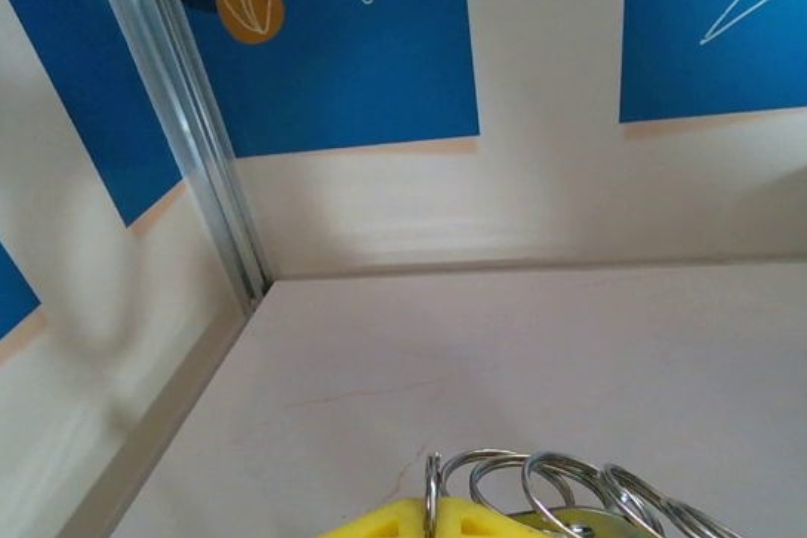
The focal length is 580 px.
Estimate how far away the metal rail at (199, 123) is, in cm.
56.0
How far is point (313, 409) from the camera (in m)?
0.464
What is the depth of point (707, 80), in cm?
48.1
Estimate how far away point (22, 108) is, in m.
0.392
